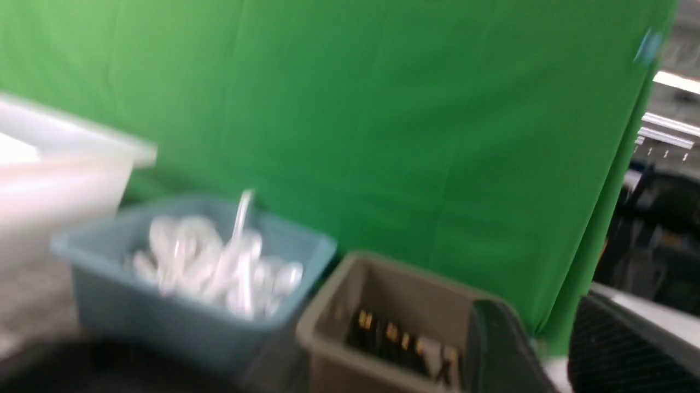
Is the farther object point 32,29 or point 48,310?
point 32,29

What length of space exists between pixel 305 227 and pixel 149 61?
304 millimetres

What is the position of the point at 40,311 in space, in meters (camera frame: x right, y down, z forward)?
(-0.315, 0.105, 0.489)

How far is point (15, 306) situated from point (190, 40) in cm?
36.9

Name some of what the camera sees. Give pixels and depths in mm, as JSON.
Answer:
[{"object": "teal bin", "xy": [163, 322], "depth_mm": 434}, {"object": "brown bin", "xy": [383, 290], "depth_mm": 664}]

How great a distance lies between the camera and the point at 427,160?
2.070ft

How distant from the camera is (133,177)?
702 mm

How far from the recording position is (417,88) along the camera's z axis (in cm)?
60.4

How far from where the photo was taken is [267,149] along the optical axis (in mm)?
666

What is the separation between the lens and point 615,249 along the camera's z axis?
1.813 meters

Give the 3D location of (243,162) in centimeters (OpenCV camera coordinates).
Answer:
(-16.0, -5.9, 68.0)

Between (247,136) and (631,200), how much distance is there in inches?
60.59

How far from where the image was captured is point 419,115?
0.613 metres

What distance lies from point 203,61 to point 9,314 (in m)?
0.363

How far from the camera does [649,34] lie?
535 mm

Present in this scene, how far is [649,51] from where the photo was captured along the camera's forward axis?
0.540 m

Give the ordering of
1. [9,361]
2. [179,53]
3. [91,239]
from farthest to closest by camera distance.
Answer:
[179,53]
[91,239]
[9,361]

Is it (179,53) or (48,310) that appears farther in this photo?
(179,53)
